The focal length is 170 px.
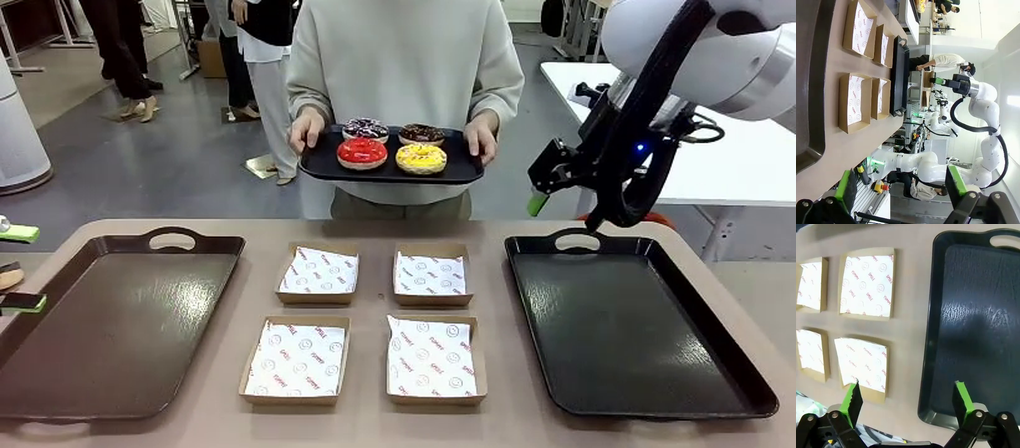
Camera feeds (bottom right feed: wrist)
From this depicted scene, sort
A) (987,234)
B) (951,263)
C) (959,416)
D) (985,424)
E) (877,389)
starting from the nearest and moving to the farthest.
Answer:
(985,424)
(959,416)
(987,234)
(951,263)
(877,389)

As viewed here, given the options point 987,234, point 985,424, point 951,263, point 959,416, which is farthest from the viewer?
point 951,263

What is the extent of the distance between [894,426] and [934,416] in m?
0.129

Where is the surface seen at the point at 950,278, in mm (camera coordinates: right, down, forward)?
(76, -103, 288)

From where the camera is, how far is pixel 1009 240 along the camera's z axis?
233 mm

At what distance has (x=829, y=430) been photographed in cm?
8.3

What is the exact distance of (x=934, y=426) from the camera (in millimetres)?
363

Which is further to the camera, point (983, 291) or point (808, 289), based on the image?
point (808, 289)

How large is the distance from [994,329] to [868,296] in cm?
25.9

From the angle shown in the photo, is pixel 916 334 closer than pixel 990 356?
No

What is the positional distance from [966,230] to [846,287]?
0.282 meters

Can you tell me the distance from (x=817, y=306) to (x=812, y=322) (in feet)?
0.180

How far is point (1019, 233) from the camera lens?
20.1cm

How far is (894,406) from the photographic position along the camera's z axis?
39.1 centimetres

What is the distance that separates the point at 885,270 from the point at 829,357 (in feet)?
0.914

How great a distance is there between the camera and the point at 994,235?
22.5cm

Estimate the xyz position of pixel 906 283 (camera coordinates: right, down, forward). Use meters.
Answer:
(-0.004, -0.102, 0.319)

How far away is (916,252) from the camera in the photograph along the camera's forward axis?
0.979 feet

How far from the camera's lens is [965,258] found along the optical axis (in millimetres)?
271

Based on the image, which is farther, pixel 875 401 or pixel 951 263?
pixel 875 401

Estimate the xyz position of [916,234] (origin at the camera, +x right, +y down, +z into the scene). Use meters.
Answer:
(0.017, -0.199, 0.290)

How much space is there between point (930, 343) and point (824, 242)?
14.71 inches

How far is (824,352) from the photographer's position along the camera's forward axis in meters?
0.412
